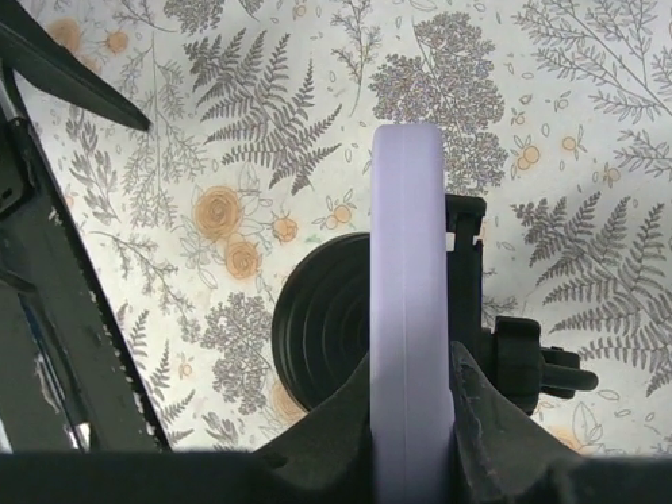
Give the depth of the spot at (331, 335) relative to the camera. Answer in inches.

About 11.8 in.

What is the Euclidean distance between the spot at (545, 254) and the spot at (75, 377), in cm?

About 36.7 cm.

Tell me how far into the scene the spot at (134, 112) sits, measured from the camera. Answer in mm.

About 262 mm.

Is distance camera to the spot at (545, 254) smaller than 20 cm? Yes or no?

No.

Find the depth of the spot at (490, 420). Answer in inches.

About 3.5 in.

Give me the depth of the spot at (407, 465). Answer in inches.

About 3.4 in.

